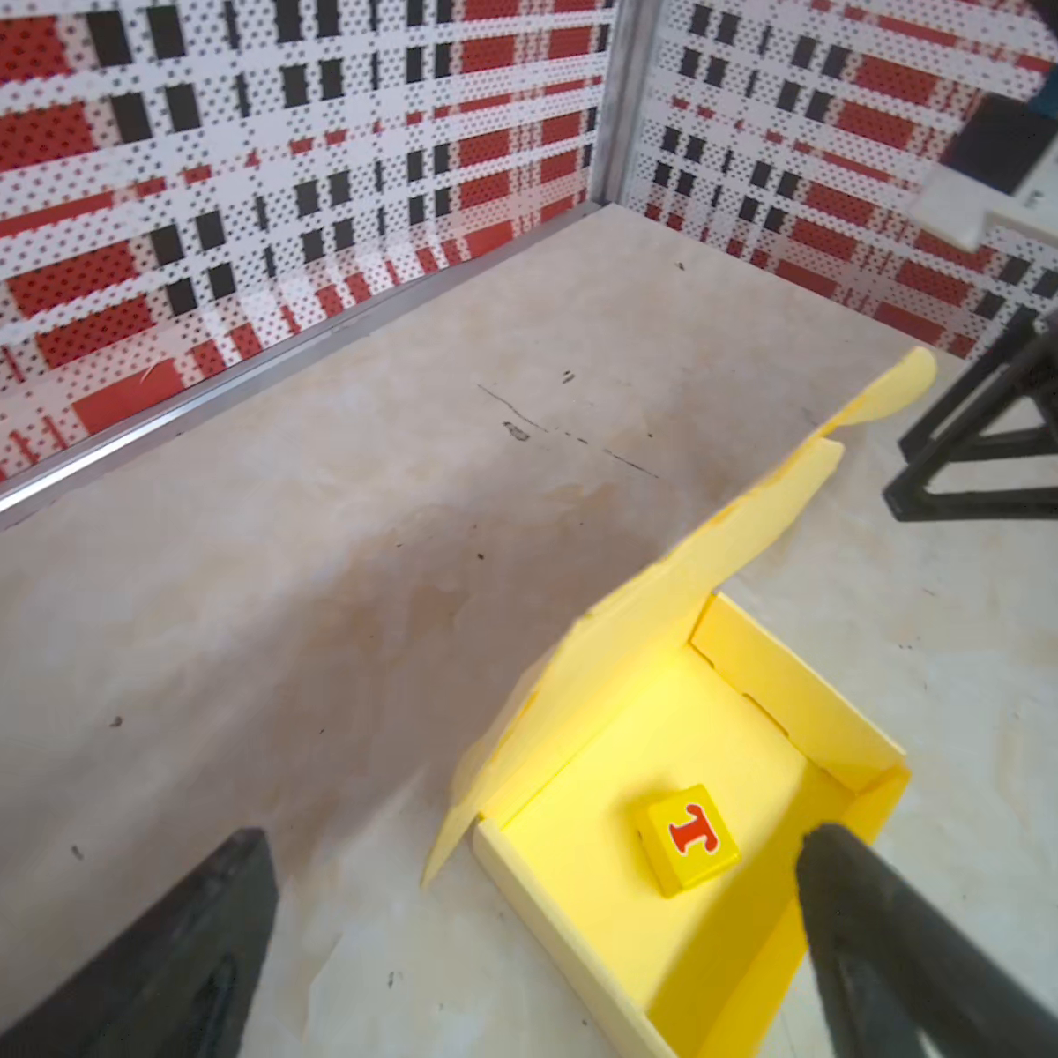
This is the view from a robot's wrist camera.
> Which one is closer to the lens, the small yellow cube or the box at column 671, row 699, in this image?
The small yellow cube
> Please work out how wide the small yellow cube is. [centimetres]
About 3.4 cm
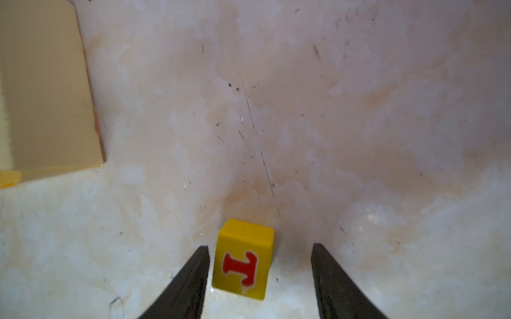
> Please work out how wide the yellow cube is. [centimetres]
About 2.9 cm
